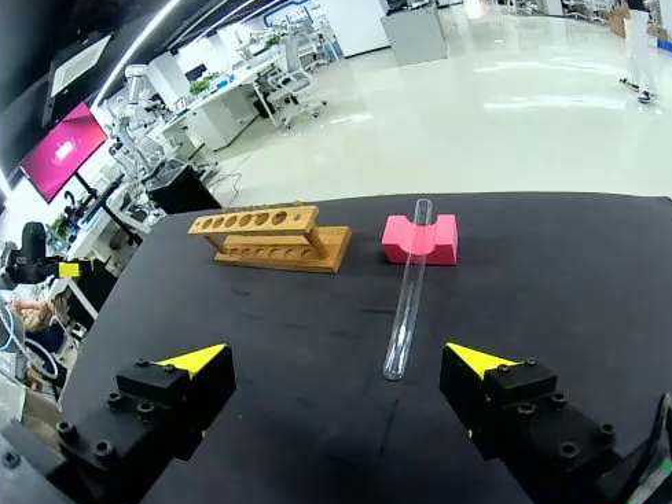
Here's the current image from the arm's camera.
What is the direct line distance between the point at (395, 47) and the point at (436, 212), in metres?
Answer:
3.66
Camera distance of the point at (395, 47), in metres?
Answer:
2.95
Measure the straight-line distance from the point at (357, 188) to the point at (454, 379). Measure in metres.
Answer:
1.79
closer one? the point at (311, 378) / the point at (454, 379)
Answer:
point at (454, 379)
